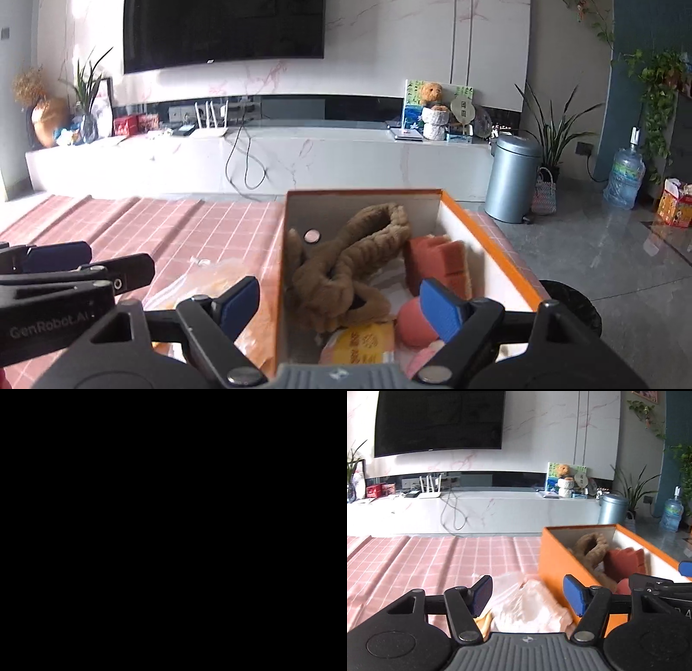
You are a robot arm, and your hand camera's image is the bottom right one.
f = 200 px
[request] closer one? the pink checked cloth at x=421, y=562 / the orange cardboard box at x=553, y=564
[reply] the orange cardboard box
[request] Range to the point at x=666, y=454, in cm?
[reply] 178.6 centimetres
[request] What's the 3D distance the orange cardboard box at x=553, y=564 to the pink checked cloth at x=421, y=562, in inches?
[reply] 13.0 inches
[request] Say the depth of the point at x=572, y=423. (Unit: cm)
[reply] 157.5 centimetres
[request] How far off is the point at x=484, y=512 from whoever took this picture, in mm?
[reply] 1546 millimetres
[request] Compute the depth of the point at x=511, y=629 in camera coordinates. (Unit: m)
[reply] 0.260 metres
